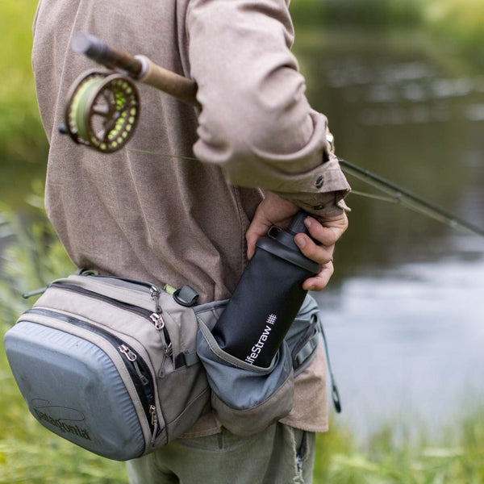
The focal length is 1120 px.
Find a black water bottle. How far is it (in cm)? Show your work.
Pixel: (267, 296)
Opposite edges: (239, 359), (302, 212)
Size in the image = sqrt((302 - 239)**2 + (359 - 212)**2) = 160 px
Actual size ~ 21.8 cm
Distance = focal length * actual size / size in the image = 1120 * 21.8 / 160 = 152.6 cm
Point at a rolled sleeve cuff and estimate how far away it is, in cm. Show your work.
Pixel: (320, 189)
Opposite edges: (280, 196), (348, 184)
Size in the image = sqrt((348 - 280)**2 + (196 - 184)**2) = 69 px
Actual size ~ 9.1 cm
Distance = focal length * actual size / size in the image = 1120 * 9.1 / 69 = 147.7 cm
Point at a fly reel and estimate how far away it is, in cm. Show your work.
Pixel: (102, 110)
Opposite edges: (93, 148), (110, 73)
Size in the image = sqrt((110 - 93)**2 + (148 - 73)**2) = 77 px
Actual size ~ 9.4 cm
Distance = focal length * actual size / size in the image = 1120 * 9.4 / 77 = 136.7 cm
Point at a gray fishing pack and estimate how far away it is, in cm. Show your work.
Pixel: (142, 366)
Opposite edges: (6, 352), (292, 381)
Size in the image = sqrt((292 - 6)**2 + (381 - 352)**2) = 287 px
Actual size ~ 39.1 cm
Distance = focal length * actual size / size in the image = 1120 * 39.1 / 287 = 152.6 cm
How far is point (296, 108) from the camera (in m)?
1.35
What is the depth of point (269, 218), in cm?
155.0
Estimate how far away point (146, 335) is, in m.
1.50
